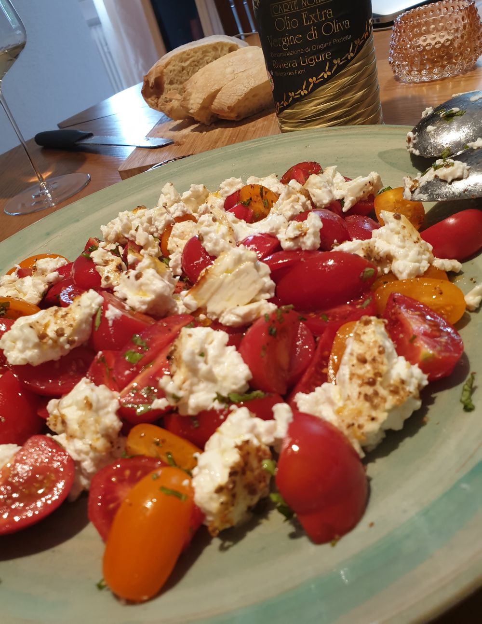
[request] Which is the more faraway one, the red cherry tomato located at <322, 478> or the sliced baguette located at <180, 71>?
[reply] the sliced baguette
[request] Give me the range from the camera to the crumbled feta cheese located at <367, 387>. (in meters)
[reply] roughly 0.238 m
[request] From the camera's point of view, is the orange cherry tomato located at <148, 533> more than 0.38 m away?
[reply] nope
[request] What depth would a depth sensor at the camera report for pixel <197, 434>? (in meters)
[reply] roughly 0.250 m
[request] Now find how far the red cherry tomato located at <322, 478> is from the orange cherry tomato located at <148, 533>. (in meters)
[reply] roughly 0.055 m
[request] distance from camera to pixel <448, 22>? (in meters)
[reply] roughly 0.431 m
